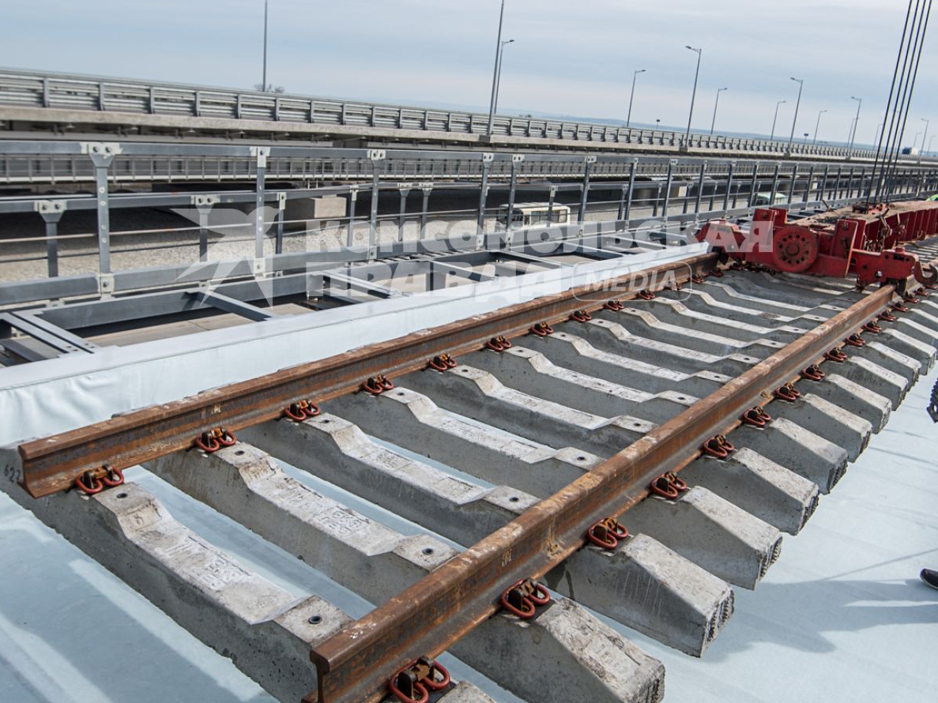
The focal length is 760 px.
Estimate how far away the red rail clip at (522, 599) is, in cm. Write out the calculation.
Endpoints: (508, 612), (542, 583)
Physical size ≈ 14.5 cm
Size in pixels = sqrt((542 - 508)^2 + (612 - 583)^2) = 45 px
Depth = focal length * physical size / size in pixels = 760 * 14.5 / 45 = 244.9 cm
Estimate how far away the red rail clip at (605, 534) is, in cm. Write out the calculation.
Endpoints: (588, 543), (619, 520)
Physical size ≈ 14.4 cm
Size in pixels = sqrt((619 - 588)^2 + (543 - 520)^2) = 39 px
Depth = focal length * physical size / size in pixels = 760 * 14.4 / 39 = 280.6 cm
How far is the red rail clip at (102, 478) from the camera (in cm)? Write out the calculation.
Endpoints: (75, 487), (122, 471)
Physical size ≈ 19.4 cm
Size in pixels = sqrt((122 - 75)^2 + (487 - 471)^2) = 50 px
Depth = focal length * physical size / size in pixels = 760 * 19.4 / 50 = 294.9 cm
